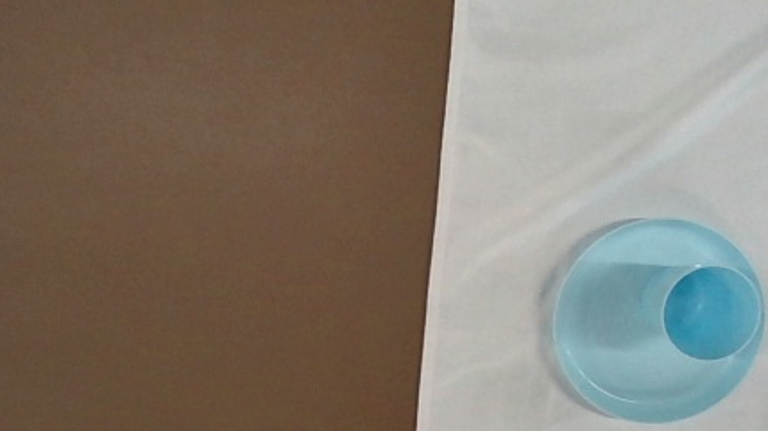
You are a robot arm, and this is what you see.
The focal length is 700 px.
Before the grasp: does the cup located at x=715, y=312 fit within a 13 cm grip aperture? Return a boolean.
True
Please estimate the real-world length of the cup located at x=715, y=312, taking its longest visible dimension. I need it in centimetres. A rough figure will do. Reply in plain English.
The longest visible dimension of the cup located at x=715, y=312 is 14 cm.
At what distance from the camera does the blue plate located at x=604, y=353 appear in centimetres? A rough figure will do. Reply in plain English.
The range from the camera to the blue plate located at x=604, y=353 is 63 cm.
